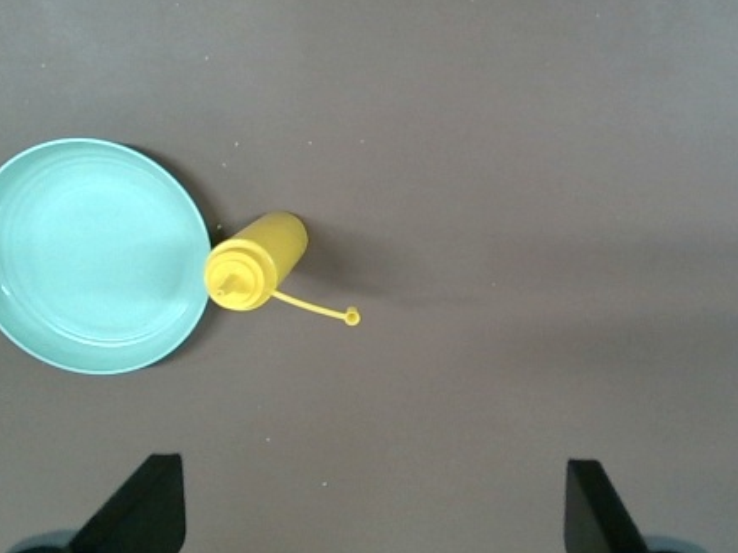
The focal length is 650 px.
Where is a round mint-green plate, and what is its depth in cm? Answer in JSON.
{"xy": [88, 245], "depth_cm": 54.9}
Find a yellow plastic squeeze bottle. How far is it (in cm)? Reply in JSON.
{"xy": [248, 265], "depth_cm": 41.4}
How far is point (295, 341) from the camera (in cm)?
57.6
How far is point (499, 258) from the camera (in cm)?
56.7
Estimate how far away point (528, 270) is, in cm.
57.0
